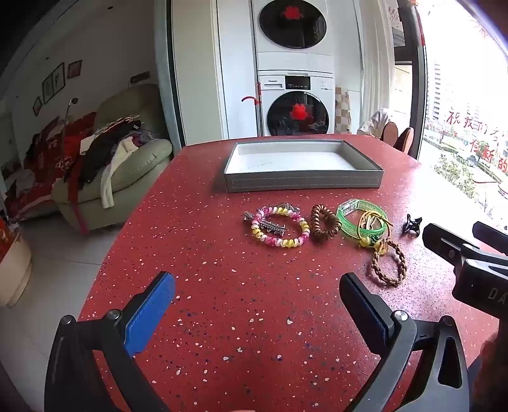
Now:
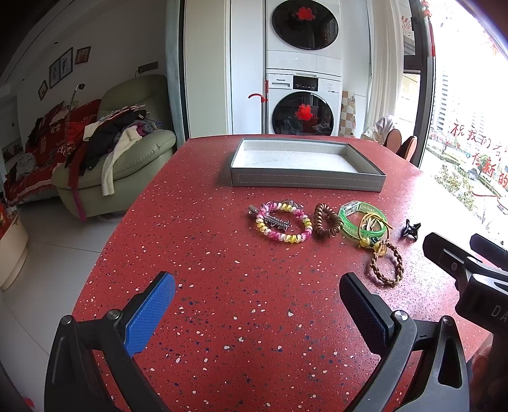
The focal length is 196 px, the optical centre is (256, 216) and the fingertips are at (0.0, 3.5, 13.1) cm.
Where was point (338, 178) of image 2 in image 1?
[335, 176]
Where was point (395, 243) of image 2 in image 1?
[396, 240]
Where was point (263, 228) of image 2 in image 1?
[259, 234]
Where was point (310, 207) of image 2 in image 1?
[307, 209]
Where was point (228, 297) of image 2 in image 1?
[225, 307]
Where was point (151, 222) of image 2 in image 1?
[148, 235]
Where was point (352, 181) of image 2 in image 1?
[349, 178]
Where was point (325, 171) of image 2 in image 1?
[321, 170]
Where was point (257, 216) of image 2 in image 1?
[252, 222]
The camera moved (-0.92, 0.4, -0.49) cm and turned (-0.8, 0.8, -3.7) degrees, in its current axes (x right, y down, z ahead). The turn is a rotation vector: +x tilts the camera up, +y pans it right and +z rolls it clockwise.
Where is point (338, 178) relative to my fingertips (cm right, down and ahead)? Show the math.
Match in image 1: (335, 176)
Lens distortion: small
With the camera's turn undone = (335, 176) rotated by (0.8, -0.8, 3.7) degrees = (335, 178)
Disparity in x = 335 - 338 = -3 px, too small to triangulate
Depth ≈ 31.0 cm
Right of the camera ≈ 14.2 cm
Down from the camera ≈ -6.6 cm
Offset = (right, down, depth) - fingertips = (14.2, -6.6, 31.0) - (0.0, 3.5, 13.1) = (14.2, -10.1, 17.9) cm
Between the fingers? no
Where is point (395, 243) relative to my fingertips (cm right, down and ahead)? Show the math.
Match in image 1: (396, 240)
Lens distortion: too large to triangulate
Depth ≈ 21.6 cm
Right of the camera ≈ 18.9 cm
Down from the camera ≈ 3.6 cm
Offset = (right, down, depth) - fingertips = (18.9, 3.6, 21.6) - (0.0, 3.5, 13.1) = (18.9, 0.1, 8.5) cm
Between the fingers? no
